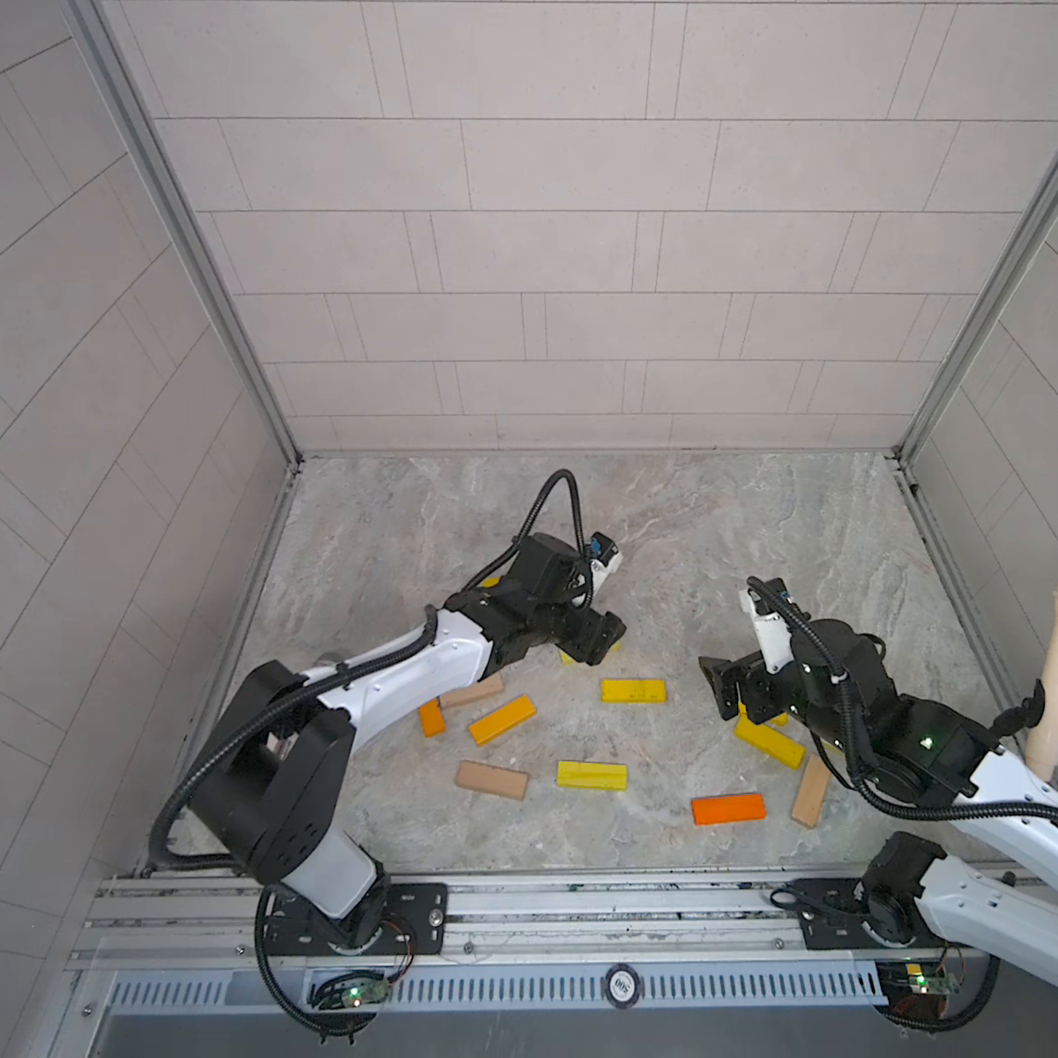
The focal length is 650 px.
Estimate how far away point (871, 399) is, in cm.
118.0
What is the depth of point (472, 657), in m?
0.596
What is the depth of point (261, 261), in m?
0.961
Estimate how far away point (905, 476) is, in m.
1.236
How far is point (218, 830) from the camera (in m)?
0.446
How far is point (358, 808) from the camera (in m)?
0.824
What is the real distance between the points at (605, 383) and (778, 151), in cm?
44.1
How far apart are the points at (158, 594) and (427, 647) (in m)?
0.491
